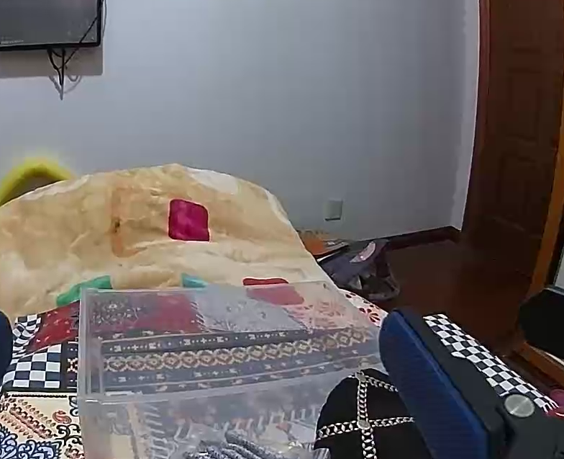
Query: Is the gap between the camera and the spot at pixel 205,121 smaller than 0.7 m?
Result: No.
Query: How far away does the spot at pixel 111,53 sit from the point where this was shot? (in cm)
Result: Close to 141.3 cm.
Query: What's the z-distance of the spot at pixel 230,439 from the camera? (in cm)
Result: Estimated at 26.2 cm.
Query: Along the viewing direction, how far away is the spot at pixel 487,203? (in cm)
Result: Depth: 221.8 cm.
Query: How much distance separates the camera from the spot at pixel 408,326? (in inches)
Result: Close to 4.1 in.
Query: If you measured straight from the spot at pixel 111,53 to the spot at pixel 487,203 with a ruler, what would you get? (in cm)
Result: The distance is about 197.3 cm.
